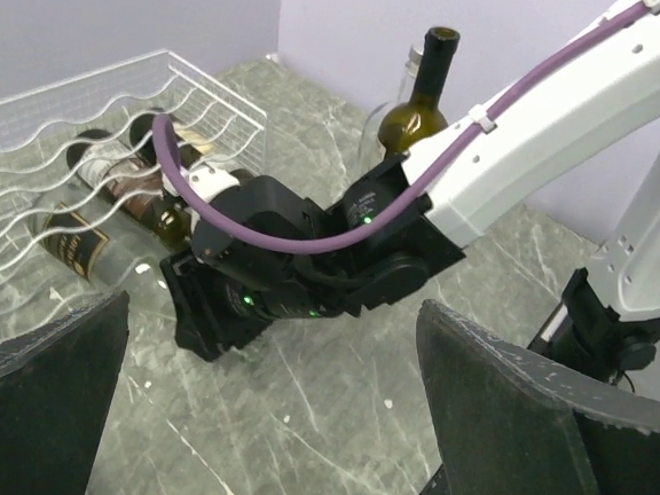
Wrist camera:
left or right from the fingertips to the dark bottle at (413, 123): right
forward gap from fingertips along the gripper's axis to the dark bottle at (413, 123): 328 millimetres
